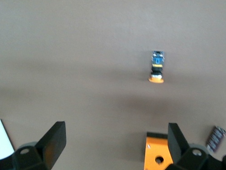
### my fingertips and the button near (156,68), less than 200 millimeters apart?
No

